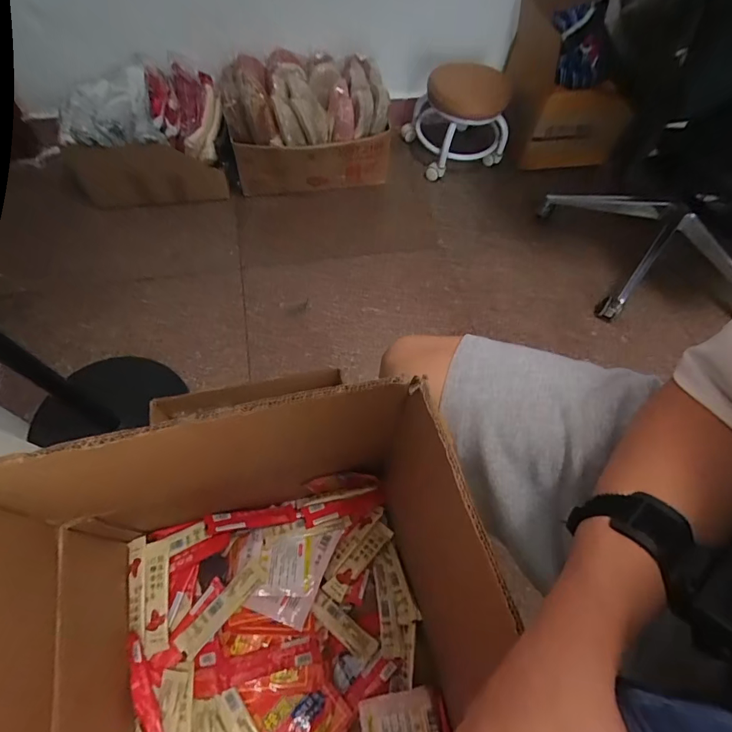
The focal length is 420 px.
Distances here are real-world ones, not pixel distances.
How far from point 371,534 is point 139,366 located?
2.373 ft

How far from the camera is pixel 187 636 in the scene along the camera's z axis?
0.555 m

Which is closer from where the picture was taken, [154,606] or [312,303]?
[154,606]

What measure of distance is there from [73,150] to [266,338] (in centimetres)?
73.9

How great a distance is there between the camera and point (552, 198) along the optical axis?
1.371m

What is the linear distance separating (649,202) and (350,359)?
1.014 meters

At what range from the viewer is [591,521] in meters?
0.281

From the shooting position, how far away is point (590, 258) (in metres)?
1.330

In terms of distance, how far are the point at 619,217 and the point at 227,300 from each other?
1219 mm

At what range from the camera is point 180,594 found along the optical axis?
22.99 inches

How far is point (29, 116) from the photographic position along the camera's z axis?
1.384m

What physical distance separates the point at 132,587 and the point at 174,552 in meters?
0.066

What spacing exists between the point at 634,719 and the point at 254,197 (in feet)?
4.818

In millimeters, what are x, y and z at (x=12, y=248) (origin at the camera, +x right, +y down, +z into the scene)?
(-1032, -343, 1216)

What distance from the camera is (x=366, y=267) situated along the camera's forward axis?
1.287m

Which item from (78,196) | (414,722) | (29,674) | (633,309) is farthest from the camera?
(78,196)

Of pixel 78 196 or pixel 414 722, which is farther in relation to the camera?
pixel 78 196

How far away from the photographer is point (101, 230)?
4.144 feet

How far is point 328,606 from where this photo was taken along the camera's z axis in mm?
608

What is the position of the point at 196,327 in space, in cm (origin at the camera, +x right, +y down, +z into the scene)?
(-45.5, -10.4, 112.1)

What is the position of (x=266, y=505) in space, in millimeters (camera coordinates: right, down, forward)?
(-158, 222, 662)

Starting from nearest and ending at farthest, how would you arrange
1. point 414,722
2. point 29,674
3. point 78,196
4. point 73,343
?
point 29,674
point 414,722
point 73,343
point 78,196
